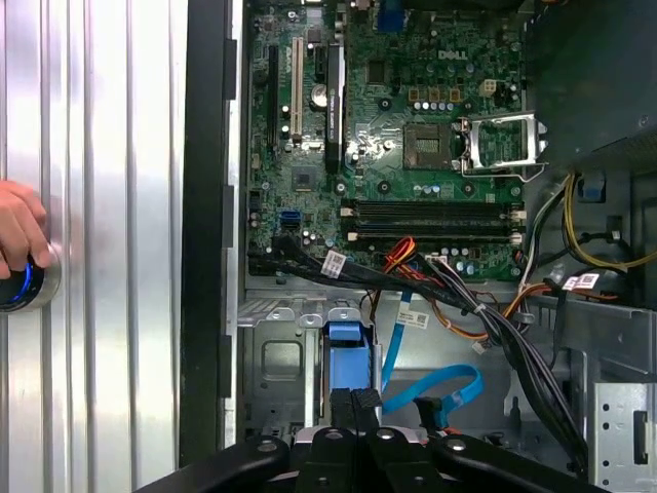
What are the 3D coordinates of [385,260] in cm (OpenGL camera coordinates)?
(5.2, -0.8, -35.6)

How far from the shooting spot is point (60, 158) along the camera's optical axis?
1.232 feet

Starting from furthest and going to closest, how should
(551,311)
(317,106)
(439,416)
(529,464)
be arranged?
(317,106) → (551,311) → (439,416) → (529,464)

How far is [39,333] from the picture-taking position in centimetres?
37.5

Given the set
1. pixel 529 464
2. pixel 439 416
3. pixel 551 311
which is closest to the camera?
pixel 529 464

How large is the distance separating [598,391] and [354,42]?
327mm

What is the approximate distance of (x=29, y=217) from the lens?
342 mm

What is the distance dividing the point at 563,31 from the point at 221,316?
0.342 m

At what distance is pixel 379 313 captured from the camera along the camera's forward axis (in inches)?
14.73

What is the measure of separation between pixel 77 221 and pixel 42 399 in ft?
0.551

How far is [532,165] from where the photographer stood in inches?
13.51

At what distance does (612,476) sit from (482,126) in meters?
0.276

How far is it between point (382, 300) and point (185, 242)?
21.6 centimetres

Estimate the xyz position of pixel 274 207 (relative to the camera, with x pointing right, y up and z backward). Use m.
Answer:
(-0.045, 0.038, -0.360)

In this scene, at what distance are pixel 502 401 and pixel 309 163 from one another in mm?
283

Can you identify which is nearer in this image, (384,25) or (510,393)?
(510,393)

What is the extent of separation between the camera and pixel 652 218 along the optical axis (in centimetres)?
35.7

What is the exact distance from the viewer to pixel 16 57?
37.7 cm

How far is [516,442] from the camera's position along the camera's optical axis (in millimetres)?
367

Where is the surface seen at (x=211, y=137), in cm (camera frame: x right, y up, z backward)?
(-5.7, 5.7, -20.3)

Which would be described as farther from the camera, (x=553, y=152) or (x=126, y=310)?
(x=126, y=310)

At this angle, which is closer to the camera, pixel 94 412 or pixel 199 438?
pixel 199 438

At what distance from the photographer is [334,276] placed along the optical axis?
0.292 m
